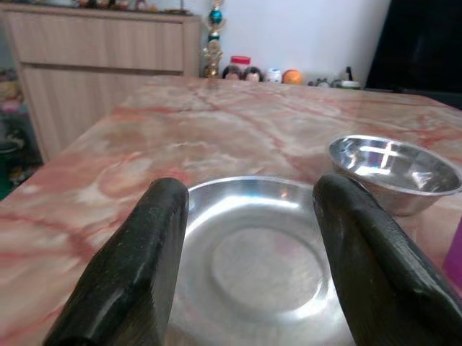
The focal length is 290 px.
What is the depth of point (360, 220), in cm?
7.2
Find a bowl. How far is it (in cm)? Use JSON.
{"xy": [406, 176], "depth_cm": 35.5}
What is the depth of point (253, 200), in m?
0.294
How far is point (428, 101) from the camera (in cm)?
85.2
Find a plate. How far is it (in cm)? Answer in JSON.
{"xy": [255, 285], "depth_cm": 22.1}
